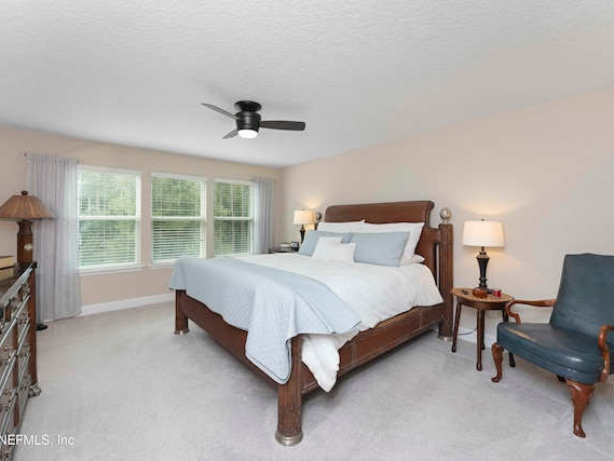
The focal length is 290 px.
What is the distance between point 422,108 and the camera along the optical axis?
2.93 m

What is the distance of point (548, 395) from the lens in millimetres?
2277

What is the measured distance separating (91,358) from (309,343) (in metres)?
2.24

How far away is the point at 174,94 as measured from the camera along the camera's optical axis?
2.53 meters

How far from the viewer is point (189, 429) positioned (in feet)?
6.01

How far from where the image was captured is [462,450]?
5.61 feet

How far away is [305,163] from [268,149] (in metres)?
1.13

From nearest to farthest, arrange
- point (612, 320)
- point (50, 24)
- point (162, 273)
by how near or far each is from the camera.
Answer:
point (50, 24)
point (612, 320)
point (162, 273)

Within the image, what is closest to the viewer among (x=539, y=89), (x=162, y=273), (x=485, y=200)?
(x=539, y=89)

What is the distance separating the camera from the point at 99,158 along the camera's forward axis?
13.1ft

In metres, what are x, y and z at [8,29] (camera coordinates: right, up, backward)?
(-1.76, 1.18, -1.67)

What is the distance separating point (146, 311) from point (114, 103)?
2797mm

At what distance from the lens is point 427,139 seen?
3652mm

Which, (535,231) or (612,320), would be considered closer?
(612,320)

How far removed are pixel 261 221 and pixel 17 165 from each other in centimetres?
346

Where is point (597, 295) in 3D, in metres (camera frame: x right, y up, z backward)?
(2.18, -0.49, -2.26)

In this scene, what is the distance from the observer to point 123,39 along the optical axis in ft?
5.81

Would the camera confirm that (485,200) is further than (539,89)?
Yes

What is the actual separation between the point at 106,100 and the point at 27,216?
1642mm

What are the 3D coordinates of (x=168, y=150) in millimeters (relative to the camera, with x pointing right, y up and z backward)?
(-2123, 1221, -4434)

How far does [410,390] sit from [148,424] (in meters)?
1.88

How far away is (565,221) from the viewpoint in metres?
2.69

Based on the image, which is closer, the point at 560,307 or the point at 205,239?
the point at 560,307
